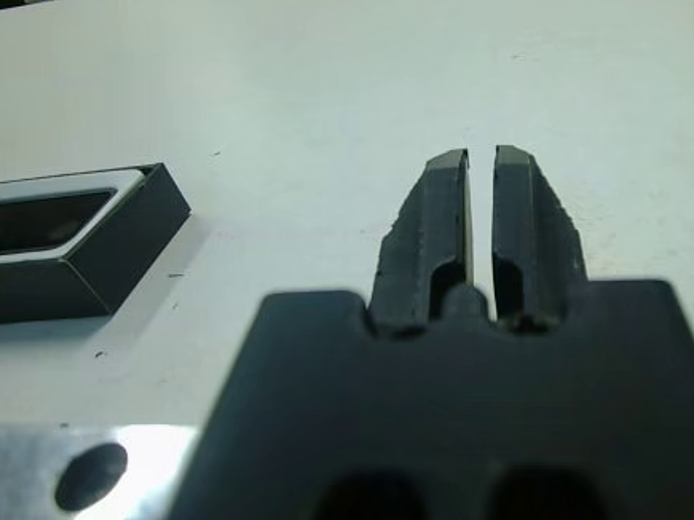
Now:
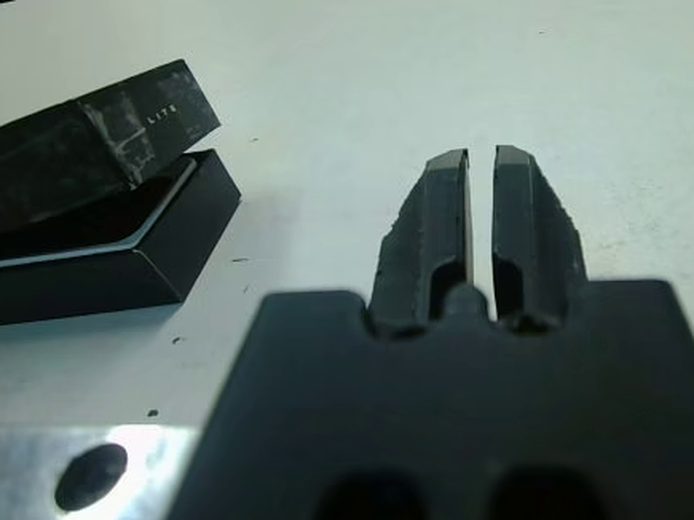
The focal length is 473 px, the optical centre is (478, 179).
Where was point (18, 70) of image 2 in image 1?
[11, 75]
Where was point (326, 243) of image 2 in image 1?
[262, 261]
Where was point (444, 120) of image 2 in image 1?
[403, 141]
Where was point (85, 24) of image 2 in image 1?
[83, 32]
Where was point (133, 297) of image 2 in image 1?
[64, 308]
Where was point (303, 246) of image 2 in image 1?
[240, 263]
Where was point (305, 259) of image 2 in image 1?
[239, 276]
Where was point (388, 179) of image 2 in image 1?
[337, 198]
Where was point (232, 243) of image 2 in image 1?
[172, 257]
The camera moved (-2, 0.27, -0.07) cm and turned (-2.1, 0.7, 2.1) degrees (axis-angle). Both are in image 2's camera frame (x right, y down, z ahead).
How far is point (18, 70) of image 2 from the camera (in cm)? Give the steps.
Same point in image 1: (11, 75)
Lens distortion: too large to triangulate
Estimated depth ≈ 35.6 cm
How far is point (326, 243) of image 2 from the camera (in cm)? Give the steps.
Same point in image 1: (262, 261)
Lens distortion: small
Corrected for the turn = (262, 261) rotated by (2.1, -0.7, -2.1) degrees = (259, 252)
Parallax in x = 259 - 326 = -67 px
Pixels from centre = 259 - 478 = -219 px
Depth = (focal length · move right - pixels from centre · move ahead) / parallax = (473 · (-2) - (-219) · (-0.07)) / (-67) = (-946 - 15.33) / (-67) = -961.33 / (-67) = 14.3 cm
